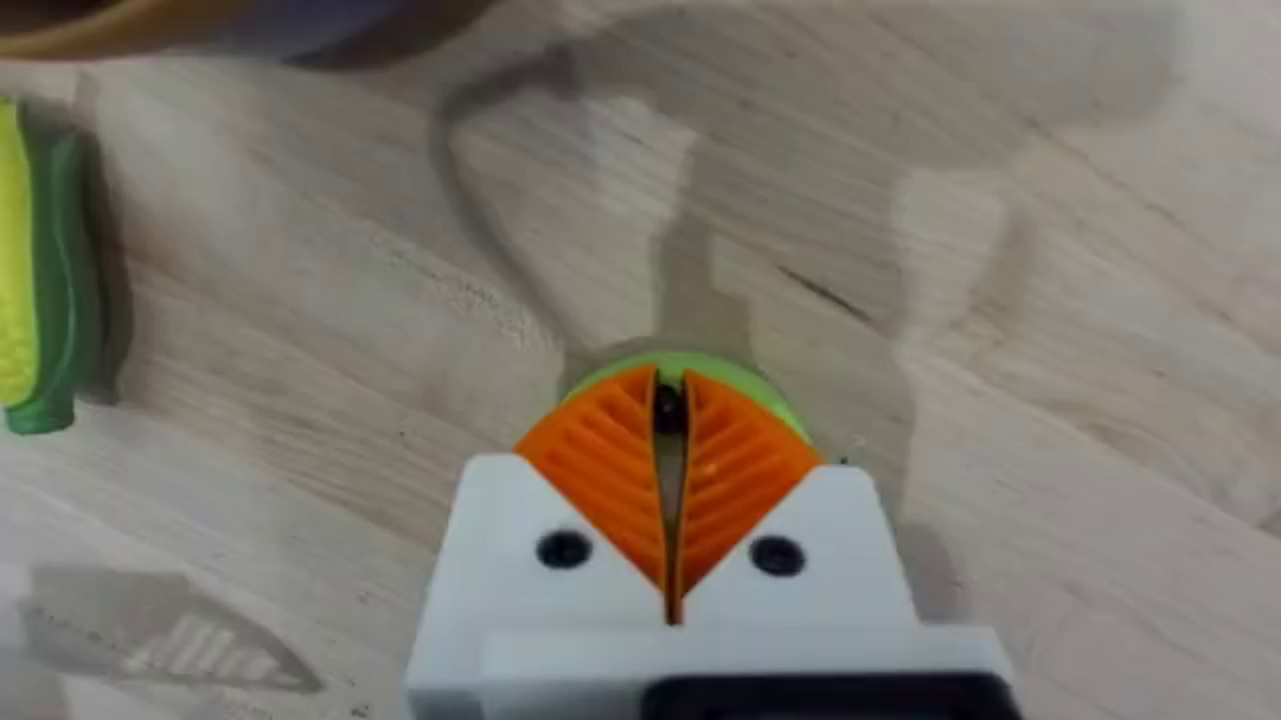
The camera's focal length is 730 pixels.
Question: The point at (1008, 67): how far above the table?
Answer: About 0.0 cm

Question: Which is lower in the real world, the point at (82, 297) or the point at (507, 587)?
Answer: The point at (82, 297)

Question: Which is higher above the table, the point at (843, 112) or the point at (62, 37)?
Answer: The point at (62, 37)

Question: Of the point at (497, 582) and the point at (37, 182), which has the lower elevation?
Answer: The point at (37, 182)

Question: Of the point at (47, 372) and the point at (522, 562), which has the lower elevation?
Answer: The point at (47, 372)

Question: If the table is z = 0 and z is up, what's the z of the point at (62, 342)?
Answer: About 2.3 cm

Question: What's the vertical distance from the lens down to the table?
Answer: About 21.1 cm

